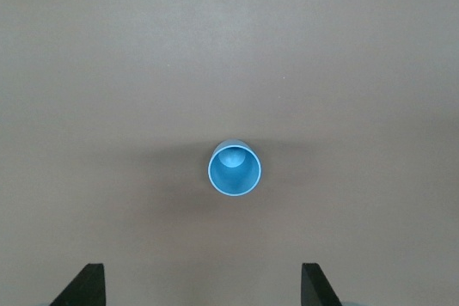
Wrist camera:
**I need the approach-axis distance from the fingertips to the blue cup @ <235, 166>. Give it in centimetres.**
approx. 43 centimeters

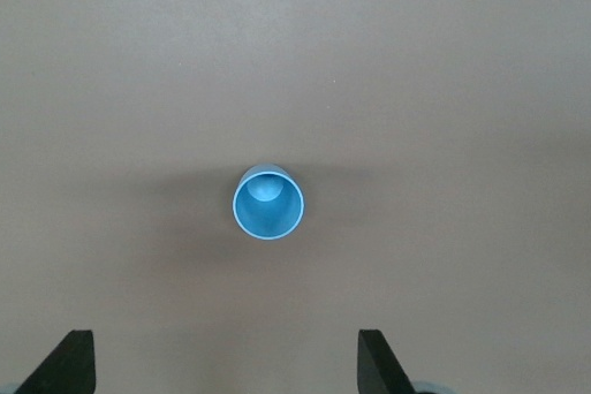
**I need the approach-axis distance from the fingertips to the blue cup @ <269, 199>. Give it in centimetres.**
approx. 43 centimeters

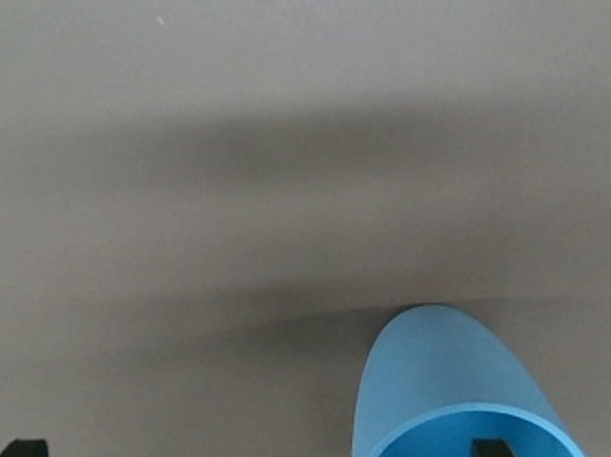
**I need the approach-axis distance from the fingertips to the blue cup @ <444, 388>. Give it in centimetres.**
approx. 7 centimeters

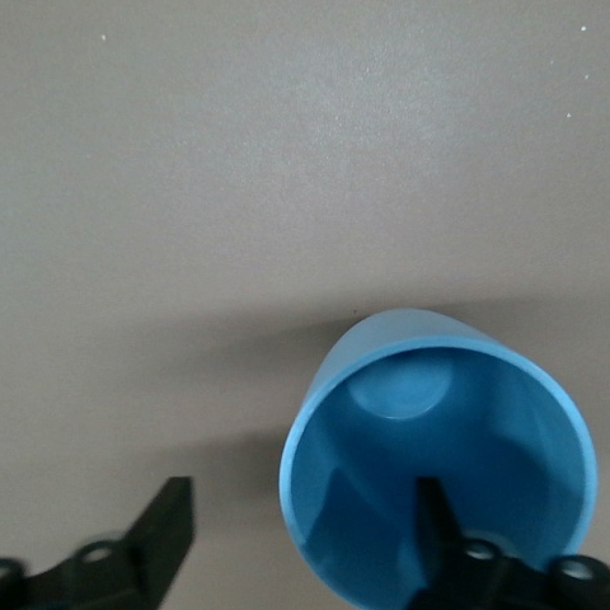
**I need the approach-axis distance from the fingertips to the blue cup @ <416, 394>. Give it in centimetres.**
approx. 5 centimeters

